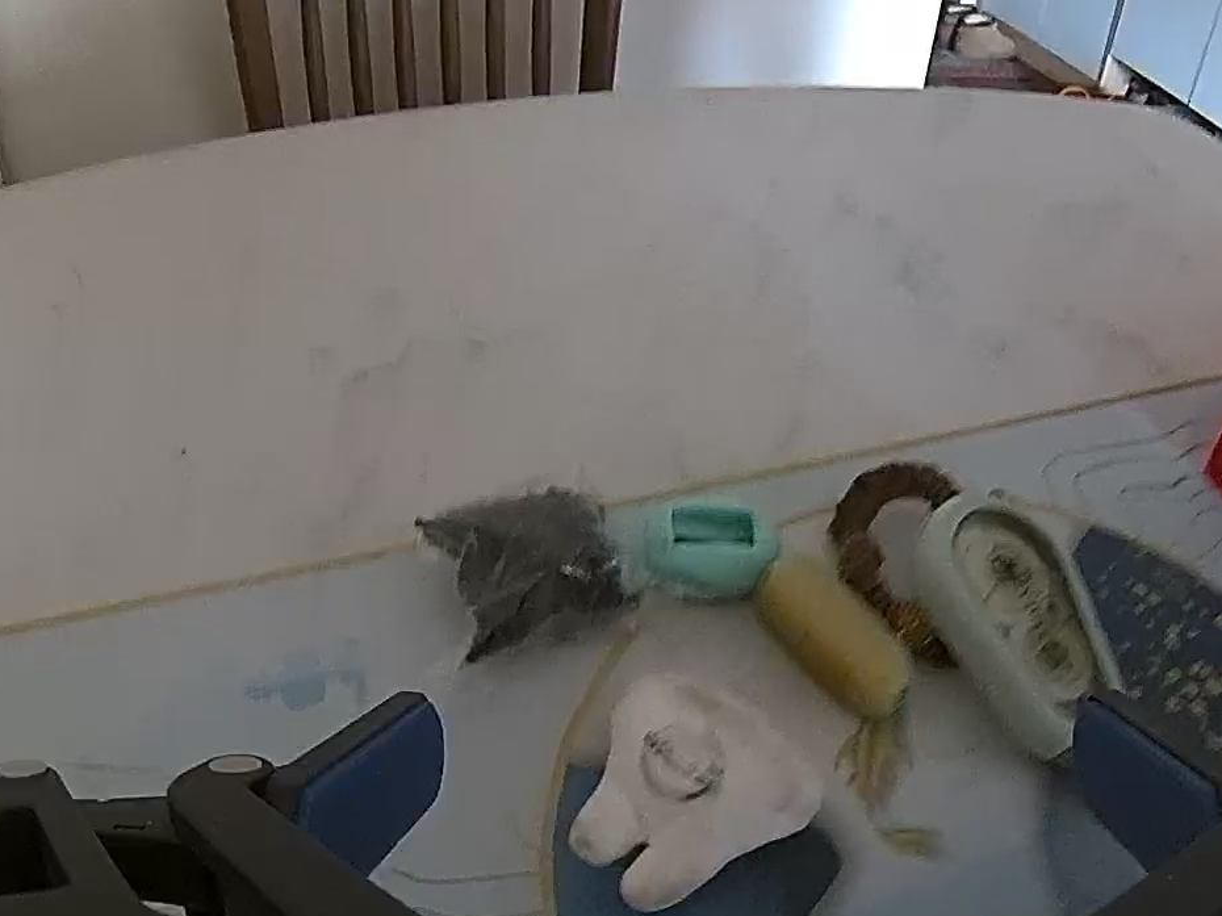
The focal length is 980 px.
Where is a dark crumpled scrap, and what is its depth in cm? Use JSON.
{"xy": [528, 571], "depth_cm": 24.6}
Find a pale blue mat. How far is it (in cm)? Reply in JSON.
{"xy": [114, 722], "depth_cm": 21.7}
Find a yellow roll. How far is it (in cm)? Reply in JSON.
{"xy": [831, 643], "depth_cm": 25.0}
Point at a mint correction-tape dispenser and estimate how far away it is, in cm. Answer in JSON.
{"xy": [1015, 617], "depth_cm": 25.9}
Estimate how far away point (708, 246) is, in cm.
41.2
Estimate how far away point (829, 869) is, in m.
0.221
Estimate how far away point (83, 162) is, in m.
0.922
